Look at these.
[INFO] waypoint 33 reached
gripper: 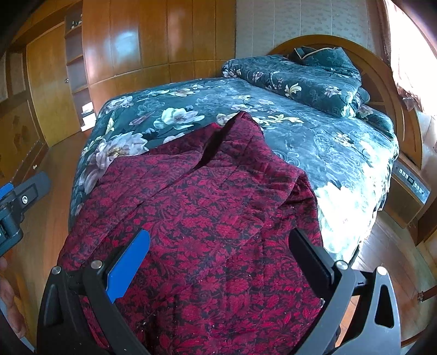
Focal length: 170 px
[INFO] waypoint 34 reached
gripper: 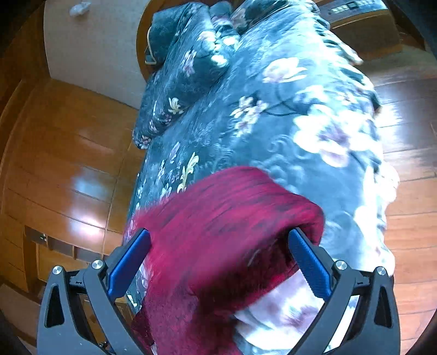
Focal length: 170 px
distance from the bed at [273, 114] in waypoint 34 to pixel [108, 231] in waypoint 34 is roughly 233.4 centimeters
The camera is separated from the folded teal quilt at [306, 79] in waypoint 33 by 75.8 centimeters.
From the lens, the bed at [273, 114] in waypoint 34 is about 29.9 centimeters away.
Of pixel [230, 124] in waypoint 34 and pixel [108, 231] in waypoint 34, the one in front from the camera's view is pixel [230, 124] in waypoint 34.
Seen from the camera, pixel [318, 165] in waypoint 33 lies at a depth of 37.1 centimeters.
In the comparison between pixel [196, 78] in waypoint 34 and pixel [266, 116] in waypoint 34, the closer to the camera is pixel [266, 116] in waypoint 34.
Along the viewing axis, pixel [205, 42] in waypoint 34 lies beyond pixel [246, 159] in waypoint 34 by 14.0 centimeters.
